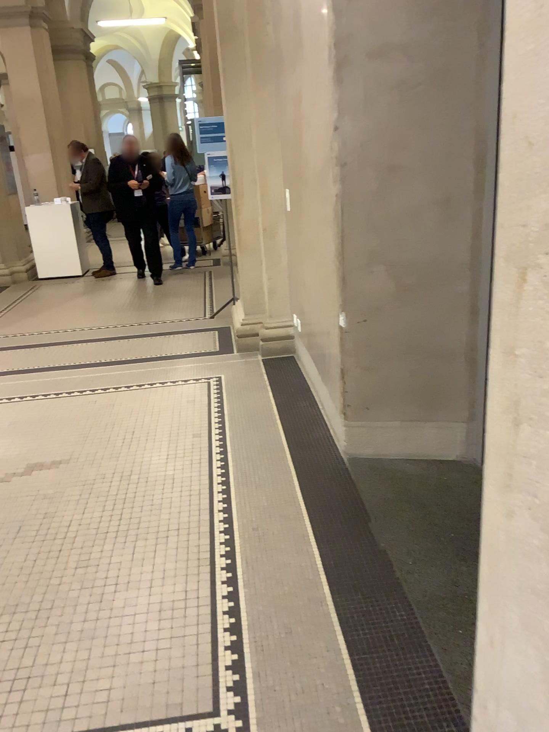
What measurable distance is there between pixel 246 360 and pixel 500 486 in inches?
150

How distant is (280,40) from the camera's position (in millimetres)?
3666

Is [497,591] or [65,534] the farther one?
[65,534]

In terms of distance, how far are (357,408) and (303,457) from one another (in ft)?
1.23

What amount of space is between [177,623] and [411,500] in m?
1.14

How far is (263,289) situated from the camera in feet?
15.5

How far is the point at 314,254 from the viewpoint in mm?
3271

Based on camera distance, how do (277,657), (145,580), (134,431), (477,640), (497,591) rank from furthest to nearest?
(134,431) > (145,580) > (277,657) > (477,640) > (497,591)

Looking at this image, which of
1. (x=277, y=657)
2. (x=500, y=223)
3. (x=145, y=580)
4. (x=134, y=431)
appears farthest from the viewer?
(x=134, y=431)

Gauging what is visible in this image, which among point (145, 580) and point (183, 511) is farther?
point (183, 511)

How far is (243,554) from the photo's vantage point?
2.38 metres

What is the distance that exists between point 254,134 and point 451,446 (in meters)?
2.67

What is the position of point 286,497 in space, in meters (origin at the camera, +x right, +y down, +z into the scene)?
(0.05, 0.61, 2.77)

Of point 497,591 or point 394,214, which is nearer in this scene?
point 497,591

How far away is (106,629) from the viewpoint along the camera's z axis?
80.5 inches

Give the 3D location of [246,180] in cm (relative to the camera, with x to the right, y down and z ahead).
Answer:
(-22, -139, 459)

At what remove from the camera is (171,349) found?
16.3ft

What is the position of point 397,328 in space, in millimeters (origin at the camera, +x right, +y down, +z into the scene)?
(565, -162, 2822)

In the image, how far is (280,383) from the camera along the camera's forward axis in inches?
162

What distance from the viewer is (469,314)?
2.74 metres

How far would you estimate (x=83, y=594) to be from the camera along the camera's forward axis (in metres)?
2.21

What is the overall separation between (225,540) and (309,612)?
21.3 inches

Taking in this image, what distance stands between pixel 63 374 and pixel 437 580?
333 cm
